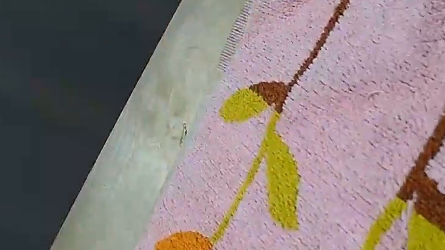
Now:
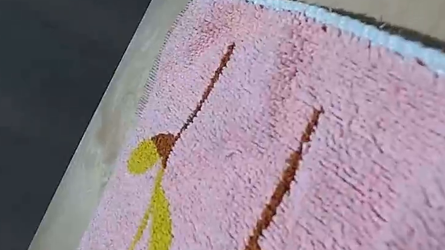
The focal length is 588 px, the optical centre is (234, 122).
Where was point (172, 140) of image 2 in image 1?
[283, 86]
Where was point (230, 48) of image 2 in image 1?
out of view
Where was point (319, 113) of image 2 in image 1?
out of view
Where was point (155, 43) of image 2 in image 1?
out of view
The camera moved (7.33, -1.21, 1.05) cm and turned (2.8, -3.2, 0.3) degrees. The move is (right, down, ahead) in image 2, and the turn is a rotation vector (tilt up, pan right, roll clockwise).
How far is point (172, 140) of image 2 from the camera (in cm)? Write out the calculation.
In image 1: (283, 86)
Lens distortion: small
Corrected for the turn = (283, 86) rotated by (-2.8, 3.2, -0.3) degrees = (316, 114)
Shift in x = 316 - 172 = 144 px
Pixels from centre = 316 - 234 = 82 px
Depth = (focal length * move right - pixels from centre * move ahead) / shift = (588 * 7.33 - 82 * 1.05) / 144 = (4310.04 - 86.1) / 144 = 4223.94 / 144 = 29.3 cm
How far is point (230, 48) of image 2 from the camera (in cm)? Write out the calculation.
In image 1: out of view, so can't triangulate
Depth by eye ~ 27.4 cm
